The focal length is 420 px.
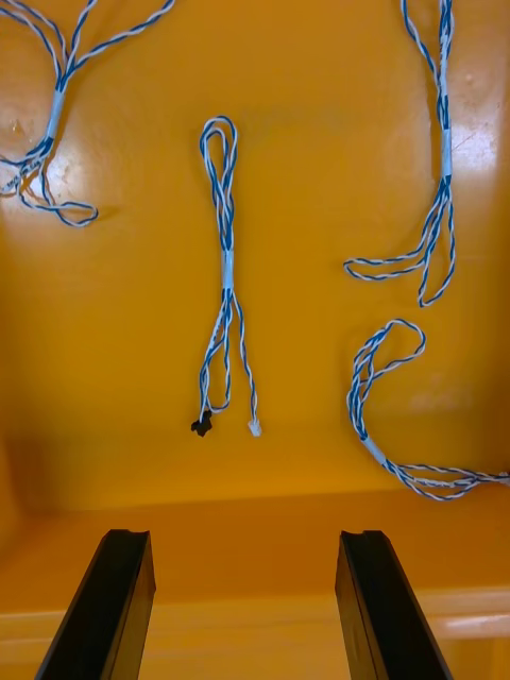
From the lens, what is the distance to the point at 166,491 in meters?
0.246

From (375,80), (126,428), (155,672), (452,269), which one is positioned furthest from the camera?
(155,672)

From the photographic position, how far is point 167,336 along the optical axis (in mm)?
217

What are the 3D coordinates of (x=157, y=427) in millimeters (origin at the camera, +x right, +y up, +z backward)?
(-49, -49, -233)

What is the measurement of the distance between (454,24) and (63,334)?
229 mm

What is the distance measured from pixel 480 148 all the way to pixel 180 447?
21.2 cm

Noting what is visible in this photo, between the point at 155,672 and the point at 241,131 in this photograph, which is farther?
the point at 155,672

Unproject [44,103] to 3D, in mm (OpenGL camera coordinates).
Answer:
(-90, 106, -186)

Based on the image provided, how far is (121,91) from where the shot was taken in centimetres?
18.5

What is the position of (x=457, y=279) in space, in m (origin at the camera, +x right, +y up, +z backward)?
(0.105, 0.030, -0.206)

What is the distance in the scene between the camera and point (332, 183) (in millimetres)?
195

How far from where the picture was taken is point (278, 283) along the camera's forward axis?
0.209 m

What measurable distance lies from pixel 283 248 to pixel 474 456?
0.160 metres

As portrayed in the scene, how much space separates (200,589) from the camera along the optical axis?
196 millimetres

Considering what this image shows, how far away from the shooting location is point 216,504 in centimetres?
24.7

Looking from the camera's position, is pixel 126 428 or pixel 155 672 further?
pixel 155 672

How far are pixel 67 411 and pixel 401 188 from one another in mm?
207

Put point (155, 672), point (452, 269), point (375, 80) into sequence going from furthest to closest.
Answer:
point (155, 672) > point (452, 269) > point (375, 80)

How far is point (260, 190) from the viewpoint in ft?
0.643

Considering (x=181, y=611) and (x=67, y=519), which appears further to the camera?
(x=67, y=519)

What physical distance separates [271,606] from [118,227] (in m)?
0.190

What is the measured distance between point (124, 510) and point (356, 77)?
25.7cm

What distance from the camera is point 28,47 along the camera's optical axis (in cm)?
18.0
